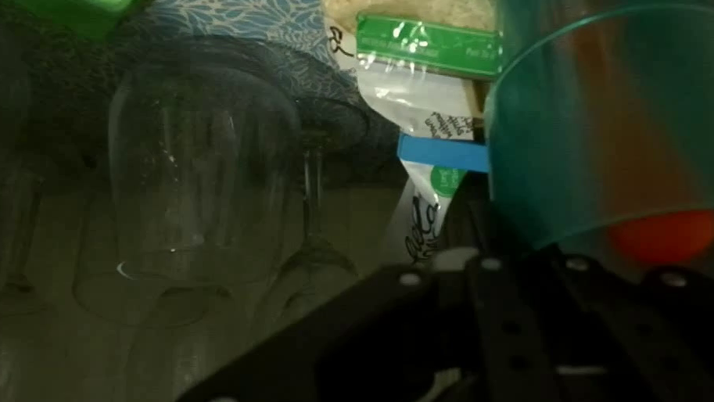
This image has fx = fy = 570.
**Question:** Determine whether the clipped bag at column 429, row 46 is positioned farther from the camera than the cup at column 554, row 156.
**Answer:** yes

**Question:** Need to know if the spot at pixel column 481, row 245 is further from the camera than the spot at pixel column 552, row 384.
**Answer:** yes

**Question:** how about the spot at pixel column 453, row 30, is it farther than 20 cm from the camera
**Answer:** yes

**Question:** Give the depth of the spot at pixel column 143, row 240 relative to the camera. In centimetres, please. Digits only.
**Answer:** 25.4

